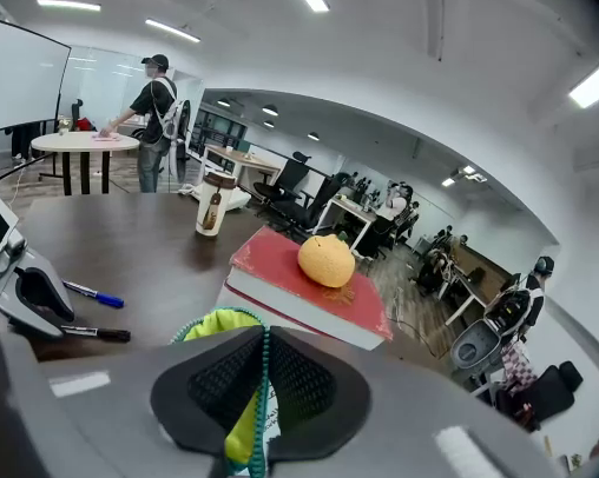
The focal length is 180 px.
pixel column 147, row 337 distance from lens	18.6 cm
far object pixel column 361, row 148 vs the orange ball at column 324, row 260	Pixel column 361, row 148
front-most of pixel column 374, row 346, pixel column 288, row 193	Pixel column 374, row 346
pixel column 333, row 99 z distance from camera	239.7 cm
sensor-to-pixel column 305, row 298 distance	24.0 cm
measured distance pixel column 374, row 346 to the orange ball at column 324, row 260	16.8 cm
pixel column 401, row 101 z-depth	199.0 cm
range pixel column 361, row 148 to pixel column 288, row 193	388.2 cm
